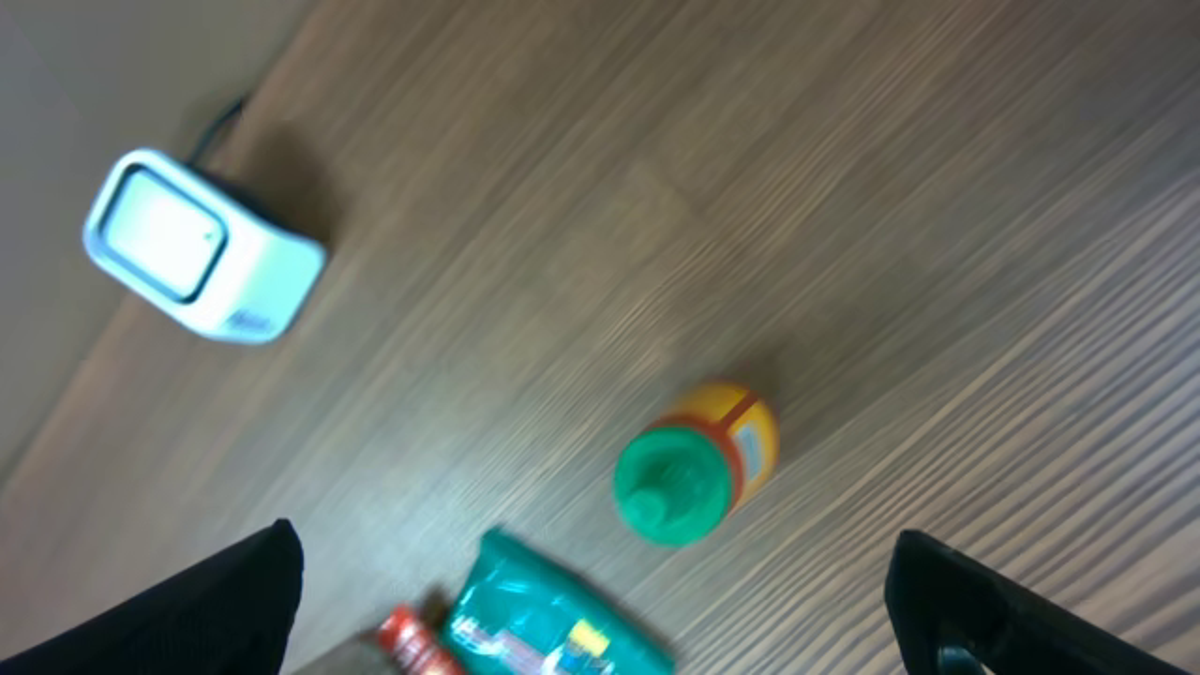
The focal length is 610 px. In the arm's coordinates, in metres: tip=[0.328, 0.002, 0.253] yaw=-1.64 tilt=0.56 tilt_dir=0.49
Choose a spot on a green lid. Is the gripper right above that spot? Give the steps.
Green lid: pixel (672, 469)
Spot straight below the gripper: (716, 441)
Error right in the picture ≈ -0.015 m
Error up in the picture ≈ -0.010 m
Picture right, in the arm's axes = (cos(yaw), sin(yaw)) = (cos(-1.64), sin(-1.64)) = (-0.069, -0.998)
Picture up, in the arm's axes = (-sin(yaw), cos(yaw)) = (0.998, -0.069)
Move = error right × picture right + error up × picture up = -0.015 × (-0.069, -0.998) + (-0.010) × (0.998, -0.069) = (-0.009, 0.016) m
Goal = tip + move = (0.328, 0.002) + (-0.009, 0.016) = (0.319, 0.018) m
Distance to move = √((-0.009)² + 0.016²) = 0.018 m
Lined up (within 0.02 m)? 0.018 < 0.02, so yes
